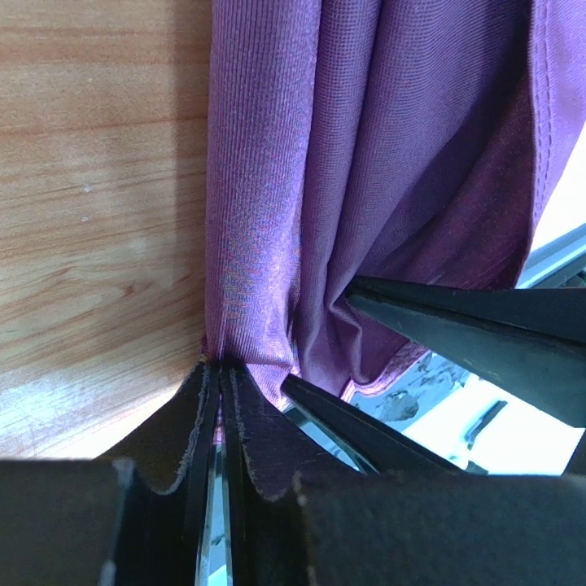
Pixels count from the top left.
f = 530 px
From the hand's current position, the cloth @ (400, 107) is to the right.
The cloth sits 115 mm from the camera.
